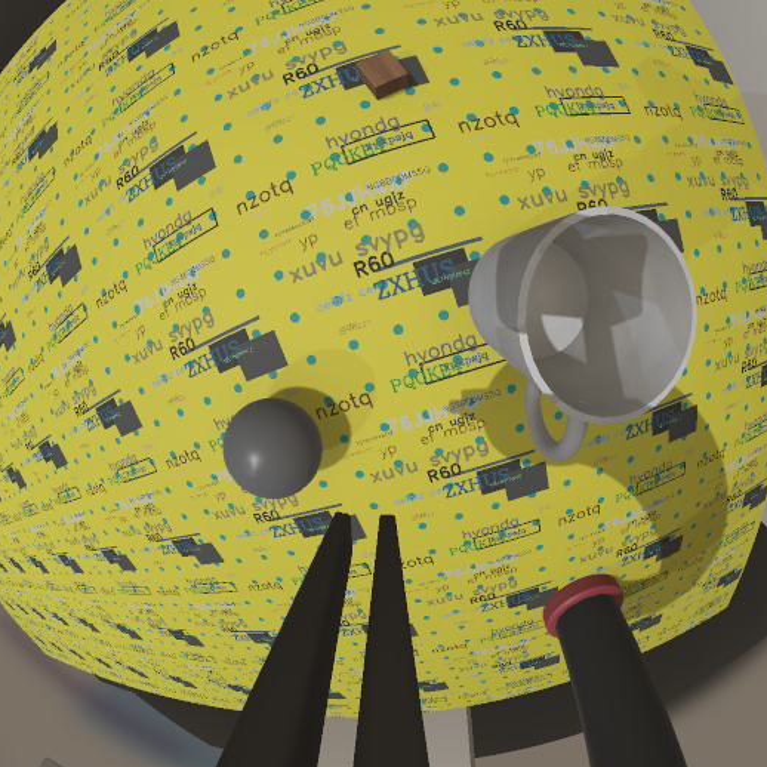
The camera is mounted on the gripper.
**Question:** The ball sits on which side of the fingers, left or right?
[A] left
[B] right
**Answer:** A

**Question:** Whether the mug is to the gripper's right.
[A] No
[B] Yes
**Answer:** B

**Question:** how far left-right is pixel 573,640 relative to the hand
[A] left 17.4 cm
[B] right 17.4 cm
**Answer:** B

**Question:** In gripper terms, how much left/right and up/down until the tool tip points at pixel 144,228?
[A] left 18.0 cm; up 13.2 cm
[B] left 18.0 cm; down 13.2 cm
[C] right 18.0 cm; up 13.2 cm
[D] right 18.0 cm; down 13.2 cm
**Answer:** A

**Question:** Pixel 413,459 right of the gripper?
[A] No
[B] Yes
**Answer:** B

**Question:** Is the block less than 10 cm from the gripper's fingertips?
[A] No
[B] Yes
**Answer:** A

